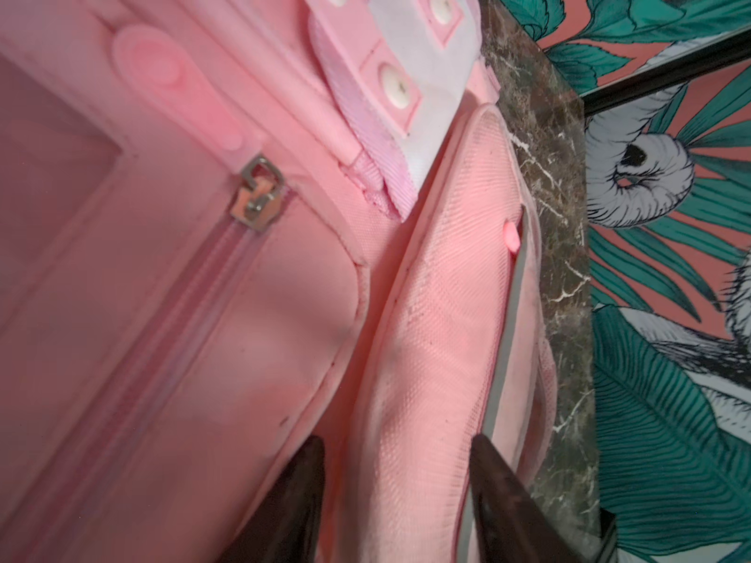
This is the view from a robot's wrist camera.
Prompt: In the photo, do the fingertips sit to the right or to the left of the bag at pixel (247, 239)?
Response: right

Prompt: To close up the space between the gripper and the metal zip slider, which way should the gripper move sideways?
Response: left

